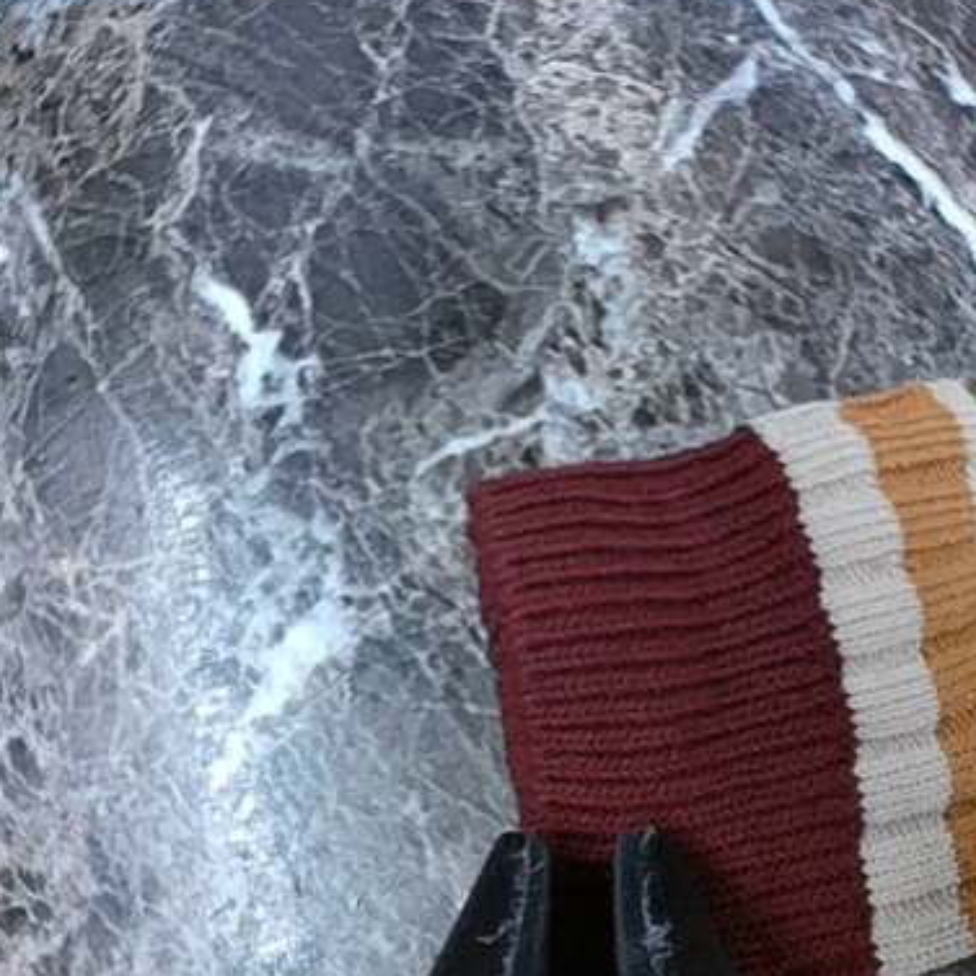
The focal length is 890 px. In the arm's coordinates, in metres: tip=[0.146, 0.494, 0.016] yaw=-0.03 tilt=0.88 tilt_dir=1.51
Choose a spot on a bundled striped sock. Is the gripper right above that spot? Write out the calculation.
Bundled striped sock: pixel (930, 653)
Spot straight below the gripper: (583, 868)
Gap right in the image ≈ 0.043 m
Gap up in the image ≈ 0.024 m
Image right, in the arm's axes = (cos(yaw), sin(yaw)) = (cos(-0.03), sin(-0.03)) = (1.000, -0.030)
Image up, in the arm's axes = (-sin(yaw), cos(yaw)) = (0.030, 1.000)
Move = gap right · image right + gap up · image up = 0.043 · (1.000, -0.030) + 0.024 · (0.030, 1.000) = (0.044, 0.023) m
Target = tip + move = (0.146, 0.494) + (0.044, 0.023) = (0.190, 0.517) m
Distance to move = √(0.044² + 0.023²) = 0.050 m
Lined up (within 0.02 m)? 0.050 ≥ 0.02, so no
